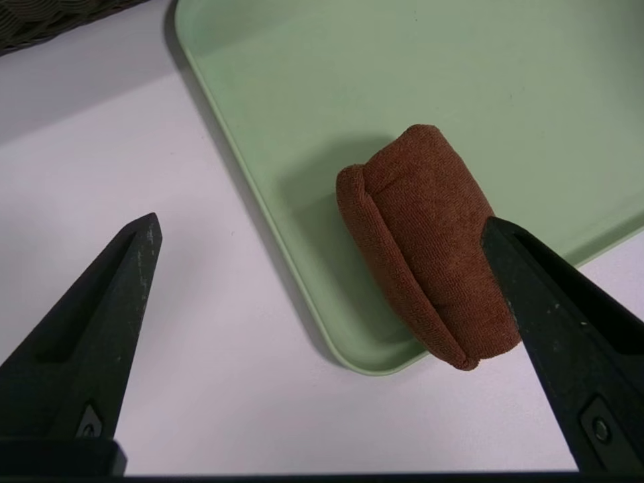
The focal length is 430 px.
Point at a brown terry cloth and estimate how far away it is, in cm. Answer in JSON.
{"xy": [414, 210], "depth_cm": 21.7}
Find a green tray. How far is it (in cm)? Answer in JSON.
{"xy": [564, 86], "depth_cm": 30.8}
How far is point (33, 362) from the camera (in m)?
0.075
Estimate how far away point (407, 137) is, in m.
0.226
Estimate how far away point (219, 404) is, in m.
0.257
